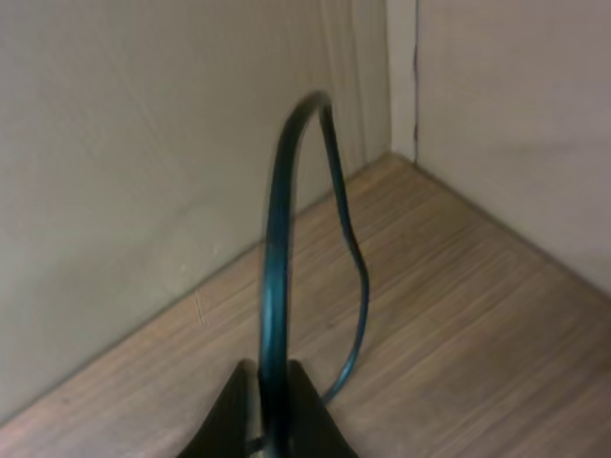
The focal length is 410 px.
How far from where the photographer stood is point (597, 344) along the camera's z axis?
0.313 meters

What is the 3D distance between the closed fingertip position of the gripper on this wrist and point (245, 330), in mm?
285

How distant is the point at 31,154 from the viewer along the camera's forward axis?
244mm

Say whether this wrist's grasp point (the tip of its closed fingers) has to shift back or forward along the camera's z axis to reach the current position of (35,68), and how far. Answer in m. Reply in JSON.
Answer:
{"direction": "forward", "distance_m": 0.123}

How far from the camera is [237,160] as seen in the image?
342 mm

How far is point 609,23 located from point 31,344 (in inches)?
17.88

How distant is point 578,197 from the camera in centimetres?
29.7

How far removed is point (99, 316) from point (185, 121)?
200 mm

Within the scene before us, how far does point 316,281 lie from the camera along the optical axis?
385 millimetres

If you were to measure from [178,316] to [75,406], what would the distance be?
12.0 cm

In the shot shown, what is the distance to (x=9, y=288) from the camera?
29.2cm

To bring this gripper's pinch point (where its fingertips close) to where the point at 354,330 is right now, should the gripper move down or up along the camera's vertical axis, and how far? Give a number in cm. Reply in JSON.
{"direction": "down", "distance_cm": 5.0}

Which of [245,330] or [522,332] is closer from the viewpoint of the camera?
[522,332]

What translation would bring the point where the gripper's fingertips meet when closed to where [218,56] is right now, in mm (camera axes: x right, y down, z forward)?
(-52, -152, 182)

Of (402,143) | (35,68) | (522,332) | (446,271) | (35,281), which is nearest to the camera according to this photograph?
(35,68)

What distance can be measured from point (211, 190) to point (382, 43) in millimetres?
187

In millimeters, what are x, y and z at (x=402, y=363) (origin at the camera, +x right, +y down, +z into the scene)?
(75, 105, 329)

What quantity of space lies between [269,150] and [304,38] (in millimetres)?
94

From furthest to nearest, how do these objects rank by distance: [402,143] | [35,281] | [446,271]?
[402,143], [446,271], [35,281]

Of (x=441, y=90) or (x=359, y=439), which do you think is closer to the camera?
(x=359, y=439)

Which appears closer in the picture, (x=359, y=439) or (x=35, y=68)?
(x=35, y=68)

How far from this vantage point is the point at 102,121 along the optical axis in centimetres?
25.7

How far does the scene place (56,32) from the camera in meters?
0.213

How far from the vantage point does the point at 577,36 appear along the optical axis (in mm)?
233

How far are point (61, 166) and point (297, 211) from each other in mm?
232

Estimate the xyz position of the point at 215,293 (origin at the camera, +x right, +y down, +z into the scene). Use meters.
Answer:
(-0.088, 0.063, 0.399)

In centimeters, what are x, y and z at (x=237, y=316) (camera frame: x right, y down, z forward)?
(-6.4, 8.1, 38.0)
